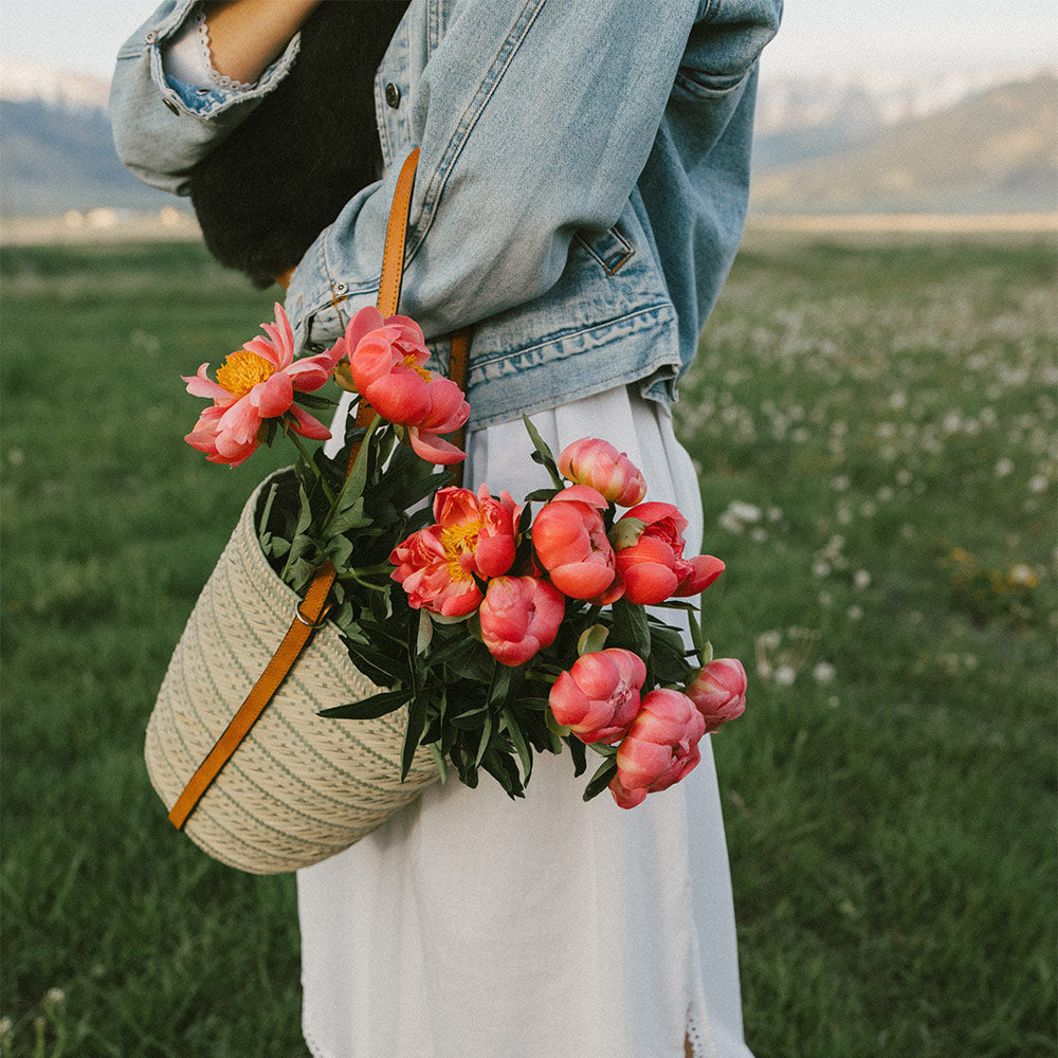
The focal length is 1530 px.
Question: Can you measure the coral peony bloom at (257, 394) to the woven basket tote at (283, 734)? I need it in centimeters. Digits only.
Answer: 27.6

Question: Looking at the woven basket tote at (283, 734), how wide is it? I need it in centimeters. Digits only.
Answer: 20.9

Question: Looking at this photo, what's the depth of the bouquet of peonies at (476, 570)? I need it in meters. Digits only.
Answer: 0.961

